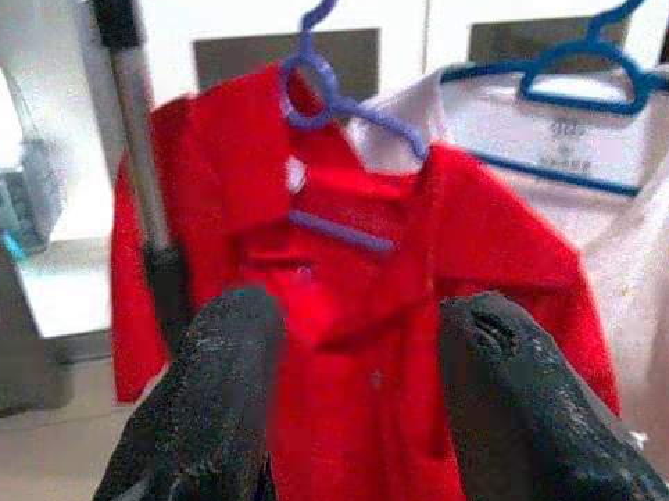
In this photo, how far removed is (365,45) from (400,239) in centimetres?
53.4

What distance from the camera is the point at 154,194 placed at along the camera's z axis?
14.13 inches

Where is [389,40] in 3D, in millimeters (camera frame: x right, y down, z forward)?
(75, -289, 795)

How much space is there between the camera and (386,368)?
1.300ft

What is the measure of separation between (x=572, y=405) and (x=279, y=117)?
313 mm

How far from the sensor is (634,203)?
369 mm

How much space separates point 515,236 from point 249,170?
0.567 ft

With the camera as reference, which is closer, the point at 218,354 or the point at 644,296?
the point at 218,354

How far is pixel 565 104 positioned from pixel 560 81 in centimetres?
1.6

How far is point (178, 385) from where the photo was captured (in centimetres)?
6.8

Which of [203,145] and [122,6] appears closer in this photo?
[122,6]

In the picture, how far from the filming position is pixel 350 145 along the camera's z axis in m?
0.368

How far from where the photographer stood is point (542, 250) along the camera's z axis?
30.0cm

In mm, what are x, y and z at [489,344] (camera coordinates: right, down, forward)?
(22, 13, 80)

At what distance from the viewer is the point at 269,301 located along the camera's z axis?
91 millimetres

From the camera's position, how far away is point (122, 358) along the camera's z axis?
1.698 feet

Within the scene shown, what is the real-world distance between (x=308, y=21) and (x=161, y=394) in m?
0.302

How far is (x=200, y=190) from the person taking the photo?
39.4cm

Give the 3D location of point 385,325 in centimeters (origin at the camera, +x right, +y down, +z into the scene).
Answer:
(3.4, 5.1, 37.8)

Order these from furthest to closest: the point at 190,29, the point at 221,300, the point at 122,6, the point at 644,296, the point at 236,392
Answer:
the point at 190,29, the point at 644,296, the point at 122,6, the point at 221,300, the point at 236,392

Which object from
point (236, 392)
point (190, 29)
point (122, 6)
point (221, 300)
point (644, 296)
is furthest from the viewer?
point (190, 29)

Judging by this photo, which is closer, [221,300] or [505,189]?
[221,300]

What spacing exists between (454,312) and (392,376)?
0.312m
